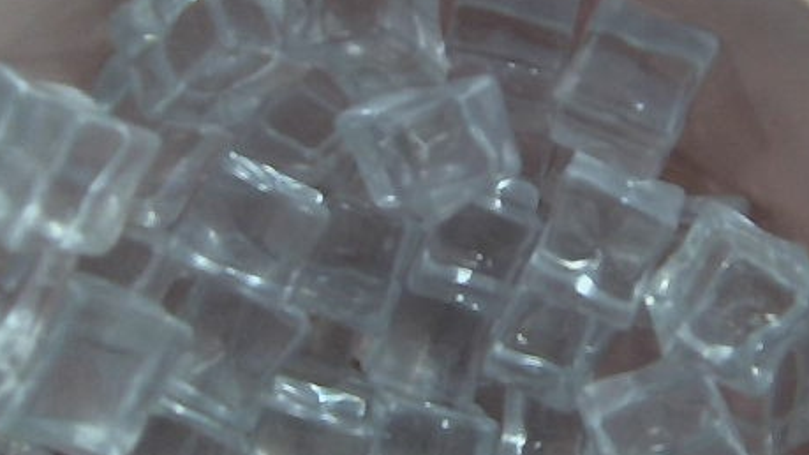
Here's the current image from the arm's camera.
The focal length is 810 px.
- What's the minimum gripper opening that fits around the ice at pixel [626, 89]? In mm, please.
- 23 millimetres
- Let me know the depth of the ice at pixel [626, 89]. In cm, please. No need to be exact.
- 15 centimetres
